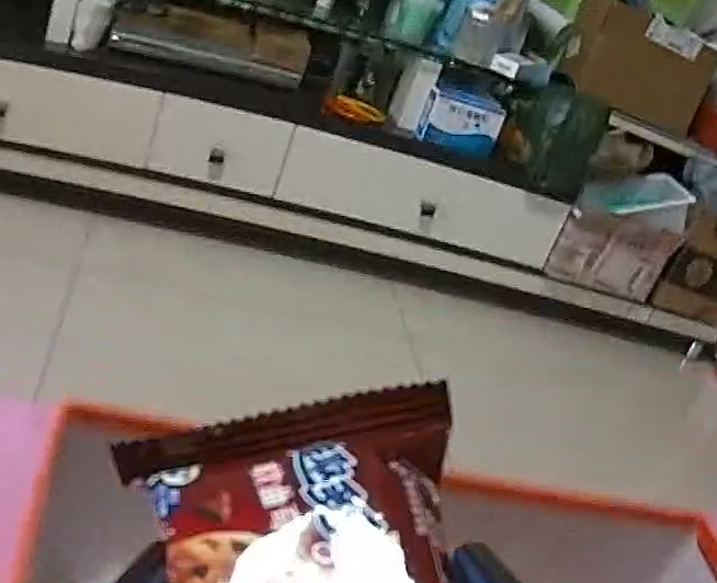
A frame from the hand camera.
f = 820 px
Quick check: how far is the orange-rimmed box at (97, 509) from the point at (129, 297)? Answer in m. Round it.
1.0 metres.
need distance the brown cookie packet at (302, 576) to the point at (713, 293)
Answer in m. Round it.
1.8 metres.
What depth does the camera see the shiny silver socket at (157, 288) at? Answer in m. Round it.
No shiny silver socket in this image.
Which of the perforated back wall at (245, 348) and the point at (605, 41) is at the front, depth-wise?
Not in view.
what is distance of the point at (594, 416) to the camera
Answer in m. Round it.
1.5 metres.
